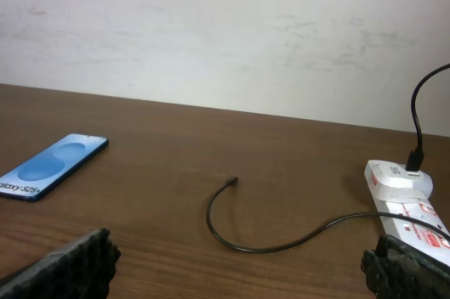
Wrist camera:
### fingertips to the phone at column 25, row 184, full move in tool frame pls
Left by 283 mm / down by 120 mm / forward by 224 mm

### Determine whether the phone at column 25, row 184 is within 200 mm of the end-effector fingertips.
No

